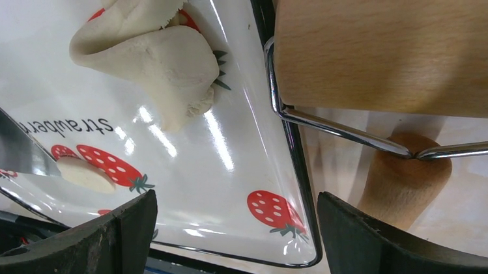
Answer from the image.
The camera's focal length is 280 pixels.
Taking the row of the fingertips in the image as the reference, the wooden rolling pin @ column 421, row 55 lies above it.
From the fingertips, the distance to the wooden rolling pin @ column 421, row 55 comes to 4.2 in.
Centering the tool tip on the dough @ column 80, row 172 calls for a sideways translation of 5.4 in to the left.
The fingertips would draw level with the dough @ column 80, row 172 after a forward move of 2.6 in.
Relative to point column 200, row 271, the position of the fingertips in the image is higher.
